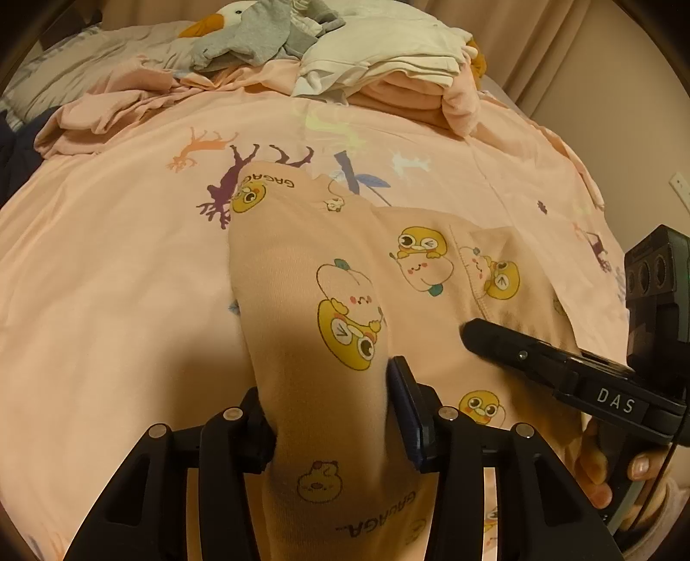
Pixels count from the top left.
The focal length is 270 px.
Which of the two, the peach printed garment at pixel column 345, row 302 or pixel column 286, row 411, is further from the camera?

The peach printed garment at pixel column 345, row 302.

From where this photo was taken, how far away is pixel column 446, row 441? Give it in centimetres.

About 6.9 cm.

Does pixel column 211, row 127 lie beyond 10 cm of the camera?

Yes.

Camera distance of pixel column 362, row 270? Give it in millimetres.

About 127 mm.

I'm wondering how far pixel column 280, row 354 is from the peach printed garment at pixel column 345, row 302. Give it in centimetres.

About 3.3 cm.

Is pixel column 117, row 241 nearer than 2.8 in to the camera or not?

No.

